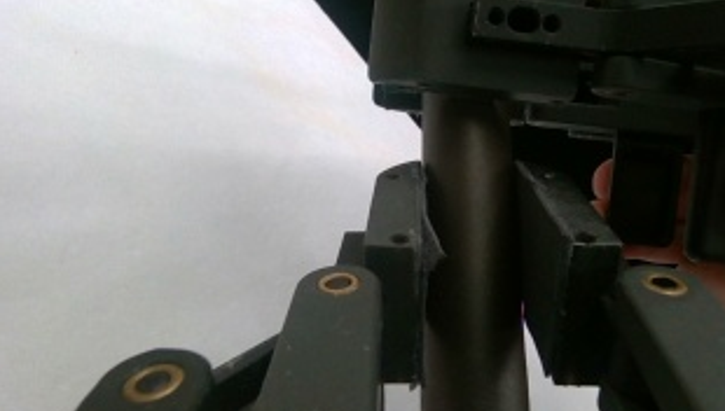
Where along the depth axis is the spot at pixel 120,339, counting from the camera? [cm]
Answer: I'd estimate 13.5 cm.
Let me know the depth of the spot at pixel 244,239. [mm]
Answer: The depth is 187 mm.
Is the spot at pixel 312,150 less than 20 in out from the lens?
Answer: Yes.
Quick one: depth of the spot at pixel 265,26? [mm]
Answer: It's roughly 325 mm from the lens.
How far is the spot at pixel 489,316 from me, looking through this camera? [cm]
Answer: The camera is 8.4 cm from the spot at pixel 489,316.
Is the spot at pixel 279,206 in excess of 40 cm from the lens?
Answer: No.
